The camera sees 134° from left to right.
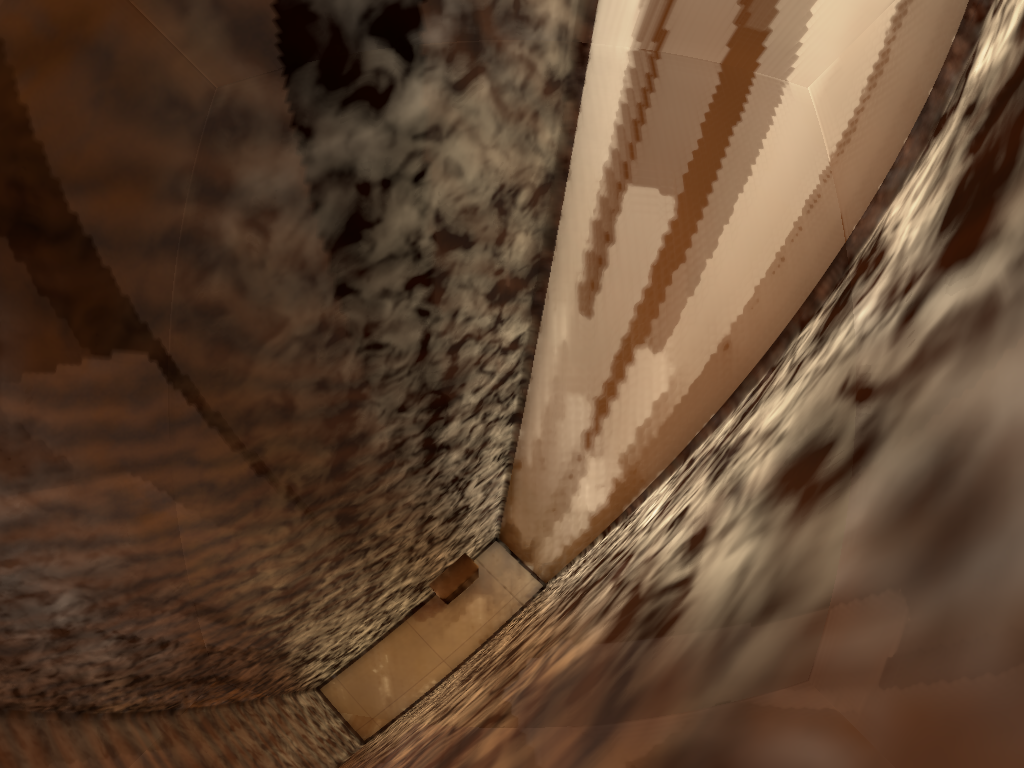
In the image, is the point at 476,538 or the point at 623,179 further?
the point at 476,538

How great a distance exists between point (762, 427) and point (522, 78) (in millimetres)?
250

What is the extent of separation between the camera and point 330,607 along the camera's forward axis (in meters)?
0.630

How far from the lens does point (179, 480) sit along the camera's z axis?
0.235 m

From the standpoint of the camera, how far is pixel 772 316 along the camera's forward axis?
10.71 inches

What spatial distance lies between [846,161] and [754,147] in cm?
5.9

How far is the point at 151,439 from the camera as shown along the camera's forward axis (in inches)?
7.84

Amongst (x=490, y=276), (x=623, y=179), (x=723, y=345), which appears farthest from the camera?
(x=490, y=276)

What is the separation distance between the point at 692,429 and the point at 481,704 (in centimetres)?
31.5

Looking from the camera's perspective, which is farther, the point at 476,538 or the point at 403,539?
the point at 476,538

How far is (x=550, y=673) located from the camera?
13.9 centimetres

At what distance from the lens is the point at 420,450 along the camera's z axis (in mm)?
501

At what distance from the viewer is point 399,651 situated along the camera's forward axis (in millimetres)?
1124

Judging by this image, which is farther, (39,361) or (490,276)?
(490,276)

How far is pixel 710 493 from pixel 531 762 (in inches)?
5.12

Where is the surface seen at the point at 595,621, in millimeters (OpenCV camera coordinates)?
(34, 97, 159)

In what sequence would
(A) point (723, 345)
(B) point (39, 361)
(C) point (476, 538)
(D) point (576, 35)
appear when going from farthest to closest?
(C) point (476, 538)
(A) point (723, 345)
(D) point (576, 35)
(B) point (39, 361)

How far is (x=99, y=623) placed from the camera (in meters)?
0.219

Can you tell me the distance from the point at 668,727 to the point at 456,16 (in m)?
0.278

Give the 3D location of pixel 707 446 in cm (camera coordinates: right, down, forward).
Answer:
(15.9, 5.1, 32.9)

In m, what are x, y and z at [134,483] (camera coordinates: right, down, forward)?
(-0.242, 0.064, 0.202)

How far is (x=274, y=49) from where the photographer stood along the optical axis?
12.7cm

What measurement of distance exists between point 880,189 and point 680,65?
14.1cm
